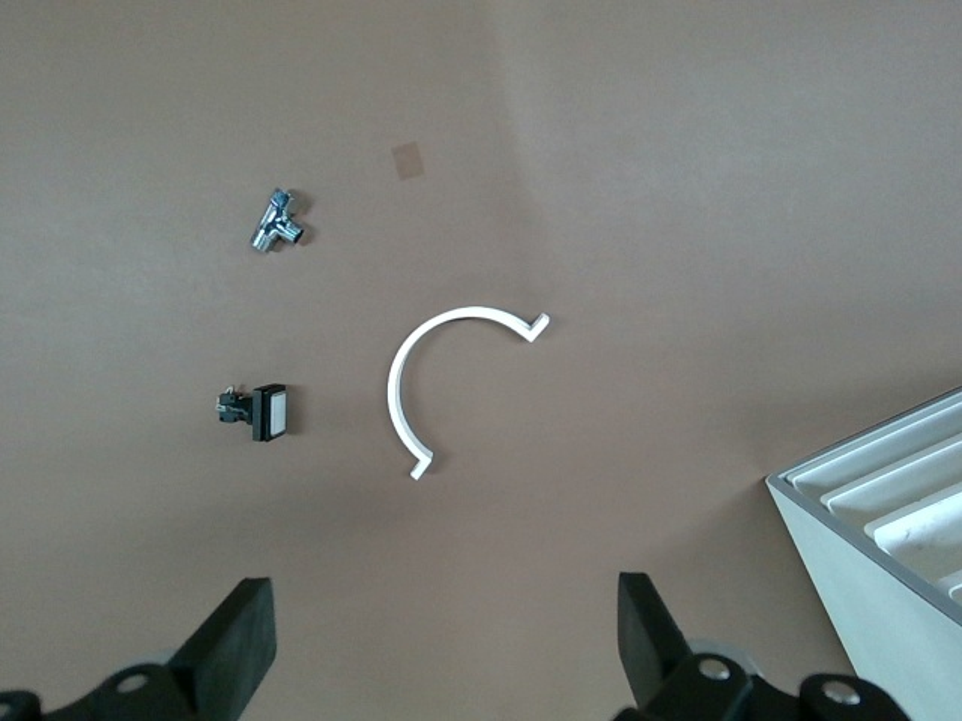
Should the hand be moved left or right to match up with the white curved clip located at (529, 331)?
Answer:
Right.
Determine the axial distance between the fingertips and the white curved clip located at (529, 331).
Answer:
0.381 m.
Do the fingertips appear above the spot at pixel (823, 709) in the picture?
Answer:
Yes.
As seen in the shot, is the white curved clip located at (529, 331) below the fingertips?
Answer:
No.
